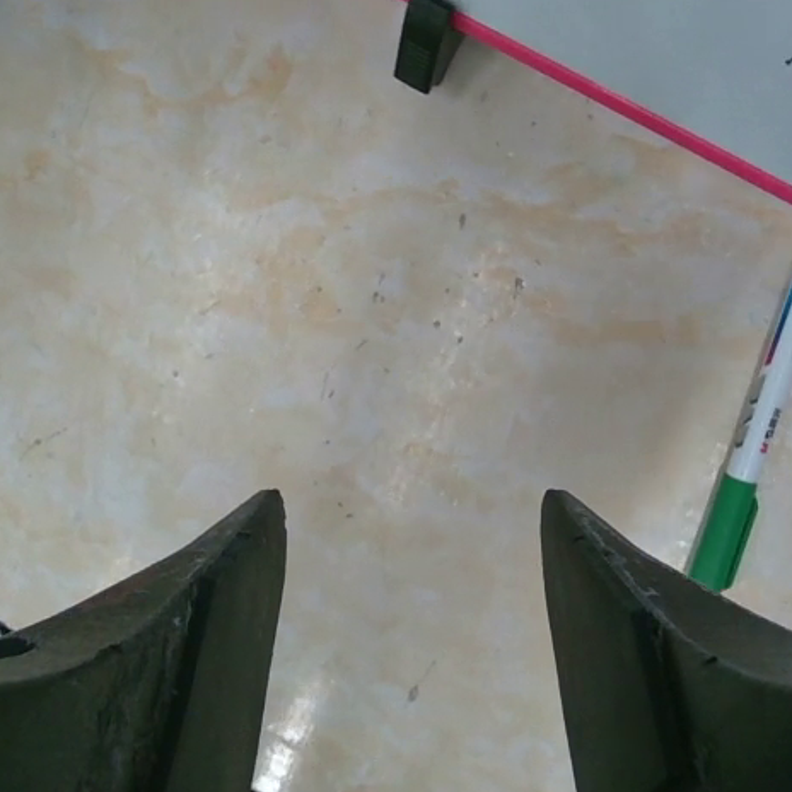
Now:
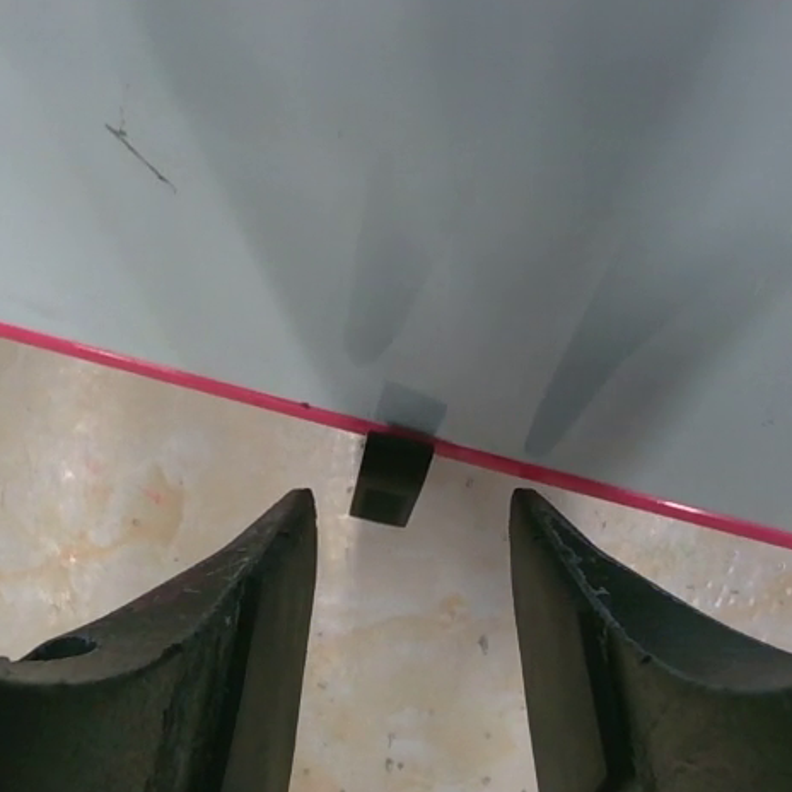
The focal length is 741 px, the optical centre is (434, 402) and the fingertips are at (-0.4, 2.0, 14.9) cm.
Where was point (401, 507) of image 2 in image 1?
[428, 78]
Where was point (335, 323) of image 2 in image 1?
out of view
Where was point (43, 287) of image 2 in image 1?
out of view
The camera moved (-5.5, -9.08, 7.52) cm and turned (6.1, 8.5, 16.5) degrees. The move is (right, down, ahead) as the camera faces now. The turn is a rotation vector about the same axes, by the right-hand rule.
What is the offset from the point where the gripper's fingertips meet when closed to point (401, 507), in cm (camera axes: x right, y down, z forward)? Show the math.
Same point in image 1: (428, 78)
Lens distortion: small
With the camera's turn undone = (428, 78) rotated by (-6.1, -8.5, -16.5) degrees = (241, 192)
Parallax in y = 192 - 507 = -315 px
Pixels from centre = 192 - 402 = -210 px
Depth = (focal length * move down - pixels from centre * move ahead) / parallax = (741 * (-9.08) - (-210) * 7.52) / (-315) = (-6728.28 - (-1579.2)) / (-315) = -5149.08 / (-315) = 16.3 cm
Right of the camera = (x - centre x) * depth / focal length = (401 - 434) * 16.3 / 741 = -0.7 cm
Down from the camera = (y - centre y) * depth / focal length = (507 - 402) * 16.3 / 741 = 2.3 cm
Offset = (right, down, depth) - fingertips = (-0.7, 2.3, 16.3) - (-0.4, 2.0, 14.9) = (-0.3, 0.3, 1.4) cm
Is that point where the fingertips would close? maybe
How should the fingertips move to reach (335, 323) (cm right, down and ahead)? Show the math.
Same point in image 1: out of view, so can't triangulate
Depth: about 13.4 cm
Right of the camera = (x - centre x) * depth / focal length = (335 - 434) * 13.4 / 741 = -1.8 cm
Down from the camera = (y - centre y) * depth / focal length = (323 - 402) * 13.4 / 741 = -1.4 cm
Offset = (right, down, depth) - fingertips = (-1.8, -1.4, 13.4) - (-0.4, 2.0, 14.9) = (-1.4, -3.4, -1.5) cm
Is that point where the fingertips would close? no
